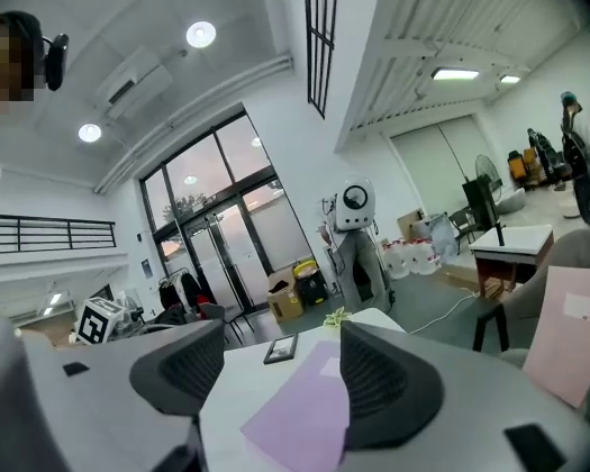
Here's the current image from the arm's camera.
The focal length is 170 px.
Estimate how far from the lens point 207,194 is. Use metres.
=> 3.58
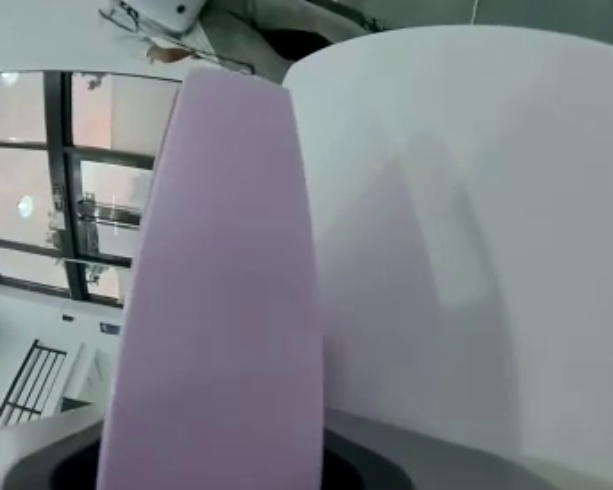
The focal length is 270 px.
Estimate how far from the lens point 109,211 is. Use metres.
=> 2.86
